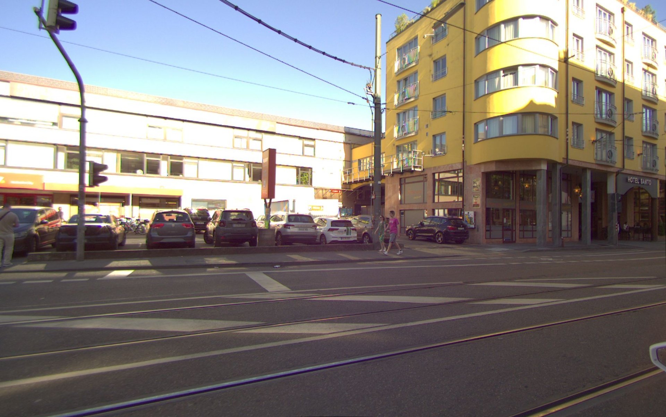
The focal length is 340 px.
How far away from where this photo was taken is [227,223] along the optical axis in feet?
46.6

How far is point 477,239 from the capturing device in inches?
866

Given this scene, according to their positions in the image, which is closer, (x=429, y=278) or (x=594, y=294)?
(x=594, y=294)

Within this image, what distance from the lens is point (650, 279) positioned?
29.5ft

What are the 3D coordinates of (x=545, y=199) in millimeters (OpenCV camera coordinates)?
(15654, -821, 25441)

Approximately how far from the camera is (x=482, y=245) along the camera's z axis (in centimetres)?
1999

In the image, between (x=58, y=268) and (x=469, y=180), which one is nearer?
(x=58, y=268)

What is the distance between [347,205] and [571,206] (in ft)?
67.4

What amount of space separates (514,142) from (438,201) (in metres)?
6.60

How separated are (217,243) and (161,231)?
7.40 ft

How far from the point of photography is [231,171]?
32.1 m

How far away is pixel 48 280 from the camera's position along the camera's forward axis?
8.20 m

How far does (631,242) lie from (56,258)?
109 feet

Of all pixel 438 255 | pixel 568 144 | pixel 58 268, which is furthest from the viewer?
pixel 568 144

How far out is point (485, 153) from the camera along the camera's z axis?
21.1 meters

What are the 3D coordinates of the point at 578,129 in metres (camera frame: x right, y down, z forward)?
(15.76, -5.11, 22.19)

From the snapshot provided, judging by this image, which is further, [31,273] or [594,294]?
[31,273]

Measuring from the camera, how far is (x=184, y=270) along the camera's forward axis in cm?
998

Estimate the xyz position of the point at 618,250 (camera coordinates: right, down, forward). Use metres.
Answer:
(15.34, 2.05, 18.53)

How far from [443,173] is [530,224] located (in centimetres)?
704

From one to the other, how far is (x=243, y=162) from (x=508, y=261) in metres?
25.6

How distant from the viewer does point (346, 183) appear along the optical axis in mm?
37979

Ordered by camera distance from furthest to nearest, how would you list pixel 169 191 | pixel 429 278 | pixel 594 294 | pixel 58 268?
pixel 169 191 → pixel 58 268 → pixel 429 278 → pixel 594 294
